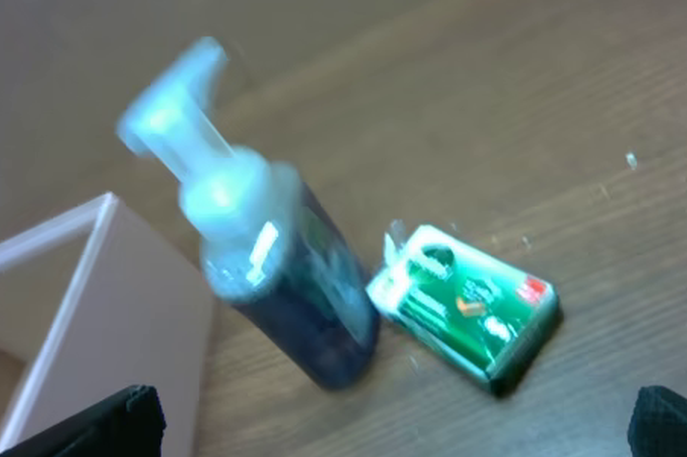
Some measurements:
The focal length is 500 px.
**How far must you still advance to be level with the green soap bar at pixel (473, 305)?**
~12.9 cm.

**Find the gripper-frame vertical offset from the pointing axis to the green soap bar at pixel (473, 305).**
Down by 5.8 cm.

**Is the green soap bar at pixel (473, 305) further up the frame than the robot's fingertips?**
Yep.

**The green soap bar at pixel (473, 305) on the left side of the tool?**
Nope.

